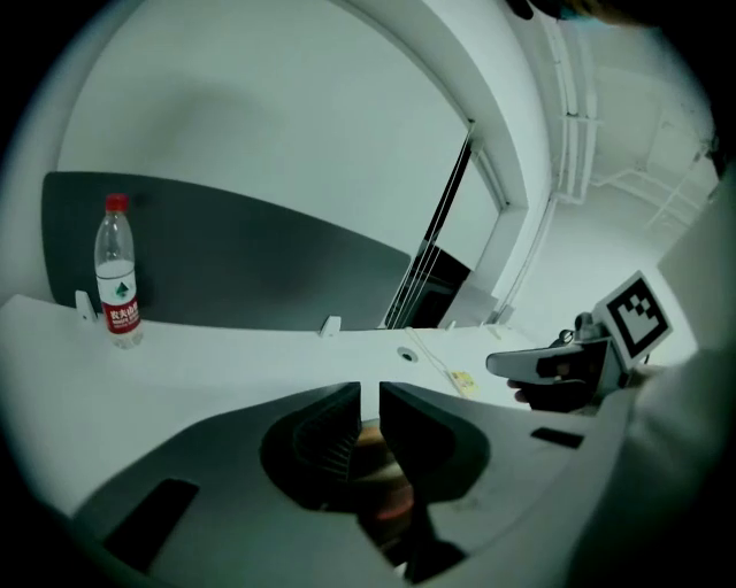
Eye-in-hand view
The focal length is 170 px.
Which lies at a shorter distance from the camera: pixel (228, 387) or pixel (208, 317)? pixel (228, 387)
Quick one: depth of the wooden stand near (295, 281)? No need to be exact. wooden stand not found
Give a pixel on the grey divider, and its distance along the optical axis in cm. (230, 258), 23 cm
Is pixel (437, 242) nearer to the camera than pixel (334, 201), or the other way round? pixel (334, 201)
